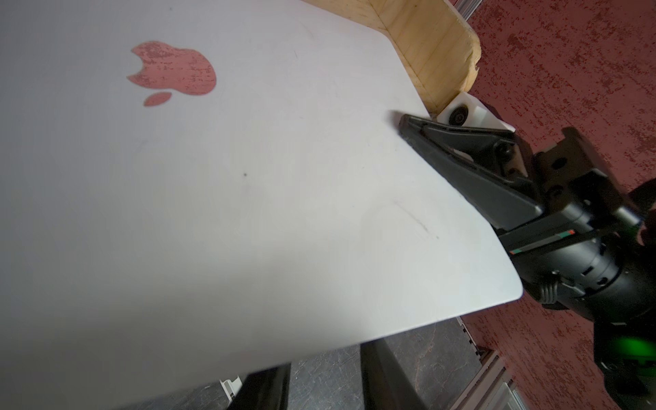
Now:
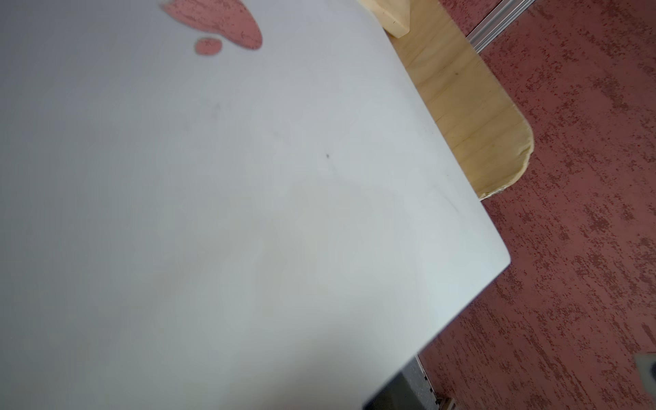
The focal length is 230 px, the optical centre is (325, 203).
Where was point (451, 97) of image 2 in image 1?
[413, 28]
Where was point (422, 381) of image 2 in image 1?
[460, 332]
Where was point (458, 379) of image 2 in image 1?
[499, 330]
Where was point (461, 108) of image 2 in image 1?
[421, 35]
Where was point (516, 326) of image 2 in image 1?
hidden
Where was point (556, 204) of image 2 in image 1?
[593, 131]
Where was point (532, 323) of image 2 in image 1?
hidden
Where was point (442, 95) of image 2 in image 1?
[407, 28]
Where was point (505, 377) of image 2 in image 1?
[549, 323]
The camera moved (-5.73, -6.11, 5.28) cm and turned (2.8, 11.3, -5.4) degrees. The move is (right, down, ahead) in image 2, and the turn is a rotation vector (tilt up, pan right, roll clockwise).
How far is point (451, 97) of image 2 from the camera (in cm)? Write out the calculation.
Match in image 1: (413, 28)
Lens distortion: small, but non-square pixels can throw off triangulation
Estimated depth ~ 20.9 cm
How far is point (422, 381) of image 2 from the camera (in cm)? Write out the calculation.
Match in image 1: (460, 332)
Lens distortion: small, but non-square pixels can throw off triangulation
Estimated depth ~ 62.9 cm
